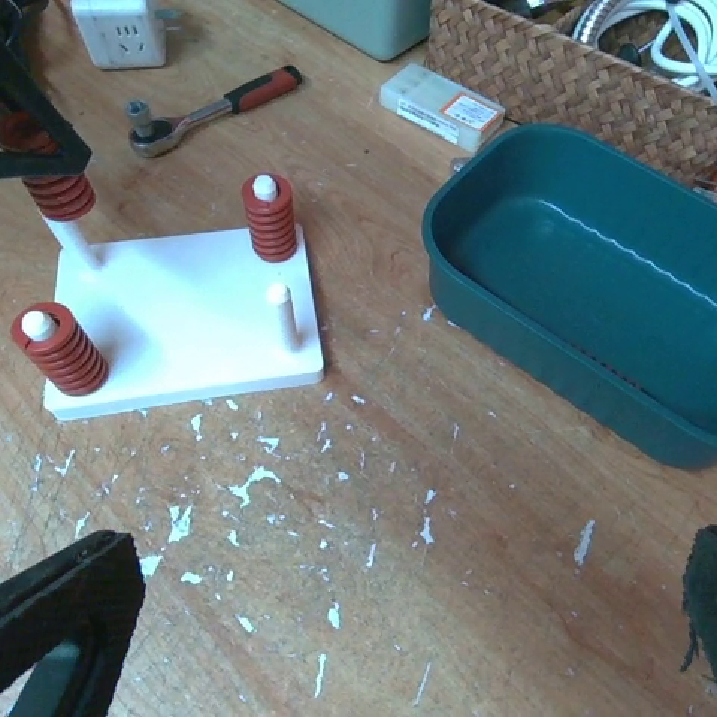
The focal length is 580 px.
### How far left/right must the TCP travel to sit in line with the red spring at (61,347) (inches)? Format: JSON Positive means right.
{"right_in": -7.1}

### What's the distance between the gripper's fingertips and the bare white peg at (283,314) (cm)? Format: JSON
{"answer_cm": 23.9}

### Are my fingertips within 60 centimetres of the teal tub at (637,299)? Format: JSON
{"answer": true}

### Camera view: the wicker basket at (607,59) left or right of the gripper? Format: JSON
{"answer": "right"}

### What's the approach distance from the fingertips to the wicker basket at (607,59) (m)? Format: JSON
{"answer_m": 0.391}

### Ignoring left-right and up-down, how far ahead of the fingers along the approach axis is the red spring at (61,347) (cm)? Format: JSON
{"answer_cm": 19.1}

